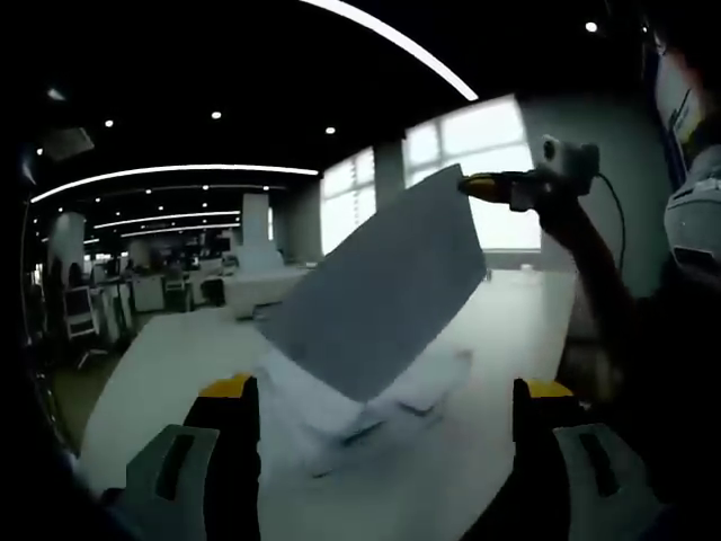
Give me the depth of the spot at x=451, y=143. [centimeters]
265.0 cm.
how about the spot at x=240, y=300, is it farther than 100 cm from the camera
No.
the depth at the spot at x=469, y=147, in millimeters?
2485 mm.
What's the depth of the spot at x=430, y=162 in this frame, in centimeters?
291.4 cm.
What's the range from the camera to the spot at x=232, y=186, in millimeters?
4329 mm.
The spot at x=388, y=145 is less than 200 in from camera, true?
Yes.
